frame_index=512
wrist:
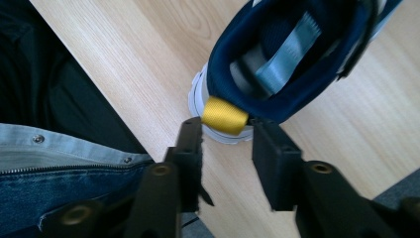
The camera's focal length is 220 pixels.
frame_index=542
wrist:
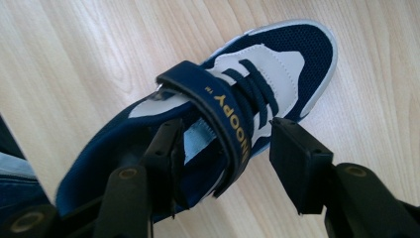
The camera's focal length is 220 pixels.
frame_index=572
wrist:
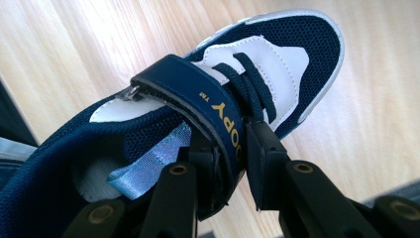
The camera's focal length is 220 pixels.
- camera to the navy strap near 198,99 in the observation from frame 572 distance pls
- From where the picture was taken, the navy strap near 198,99 in the observation from frame 572 is about 8.5 cm away.
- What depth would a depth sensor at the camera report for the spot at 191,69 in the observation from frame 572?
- Relative to the camera, the spot at 191,69 in the observation from frame 572 sits at a depth of 9.2 cm.
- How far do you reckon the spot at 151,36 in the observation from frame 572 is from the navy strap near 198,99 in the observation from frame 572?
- The distance of the spot at 151,36 in the observation from frame 572 from the navy strap near 198,99 in the observation from frame 572 is about 15.6 cm.
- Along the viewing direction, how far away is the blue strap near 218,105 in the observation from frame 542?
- The blue strap near 218,105 in the observation from frame 542 appears at a camera distance of 11.1 cm.
